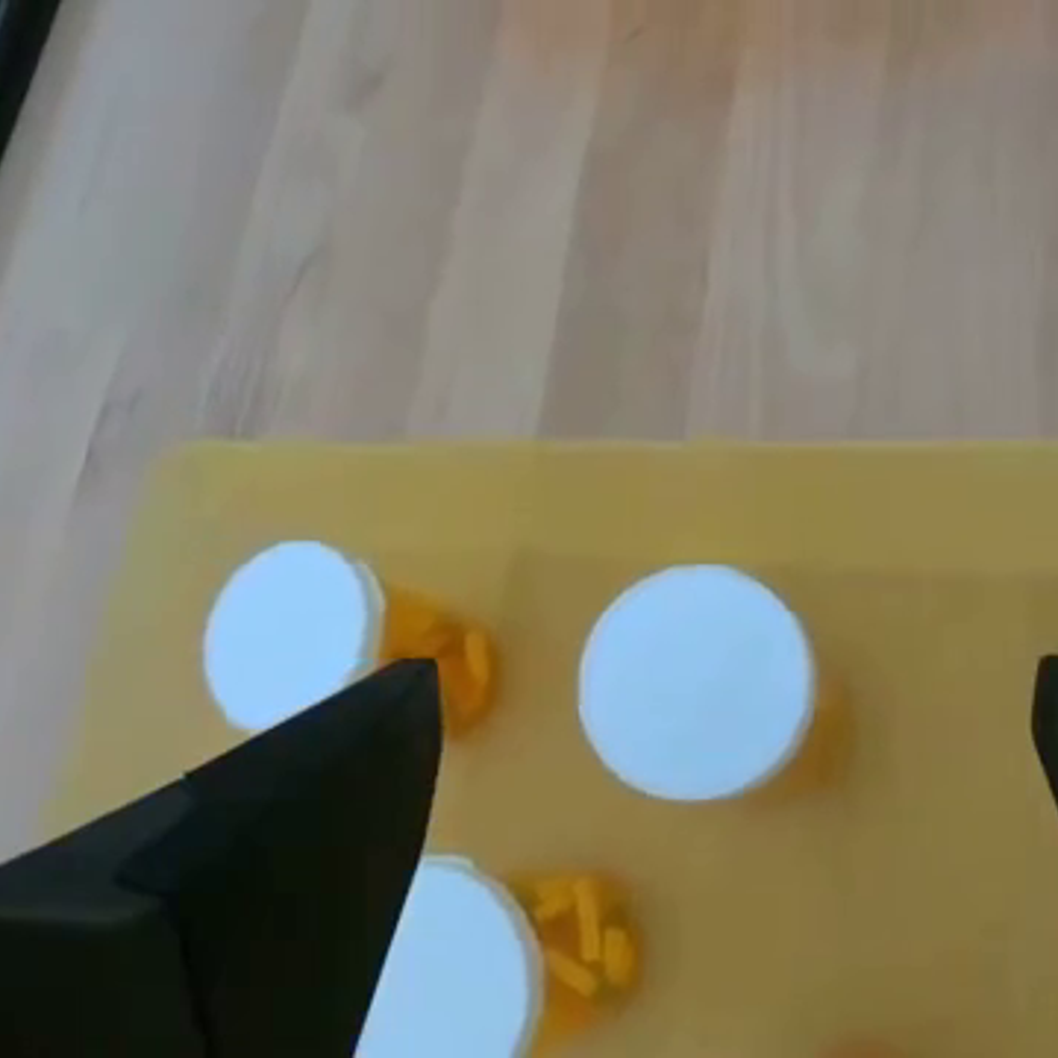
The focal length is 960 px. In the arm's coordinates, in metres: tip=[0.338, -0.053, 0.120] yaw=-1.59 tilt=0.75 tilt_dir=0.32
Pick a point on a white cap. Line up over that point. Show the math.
White cap: pixel (697, 677)
Where the gripper would land: (866, 795)
Gap right in the image: about -0.022 m
Gap up in the image: about 0.017 m
Image right, in the arm's axes = (cos(yaw), sin(yaw)) = (cos(-1.59), sin(-1.59)) = (-0.019, -1.000)
Image up, in the arm's axes = (-sin(yaw), cos(yaw)) = (1.000, -0.019)
Move = gap right * image right + gap up * image up = -0.022 * (-0.019, -1.000) + 0.017 * (1.000, -0.019) = (0.017, 0.022) m
New position = tip + move = (0.338, -0.053) + (0.017, 0.022) = (0.355, -0.031) m
Length of the move = sqrt(0.017^2 + 0.022^2) = 0.028 m
Already lined up (within 0.02 m)? 0.028 >= 0.02, so no
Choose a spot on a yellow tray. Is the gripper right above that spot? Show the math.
Yellow tray: pixel (868, 909)
Where the gripper would land: (866, 795)
Gap right in the image: about -0.002 m
Gap up in the image: about -0.026 m
Image right, in the arm's axes = (cos(yaw), sin(yaw)) = (cos(-1.59), sin(-1.59)) = (-0.019, -1.000)
Image up, in the arm's axes = (-sin(yaw), cos(yaw)) = (1.000, -0.019)
Move = gap right * image right + gap up * image up = -0.002 * (-0.019, -1.000) + (-0.026) * (1.000, -0.019) = (-0.026, 0.002) m
New position = tip + move = (0.338, -0.053) + (-0.026, 0.002) = (0.312, -0.051) m
Length of the move = sqrt((-0.026)^2 + 0.002^2) = 0.026 m
Lined up (within 0.02 m)? 0.026 >= 0.02, so no
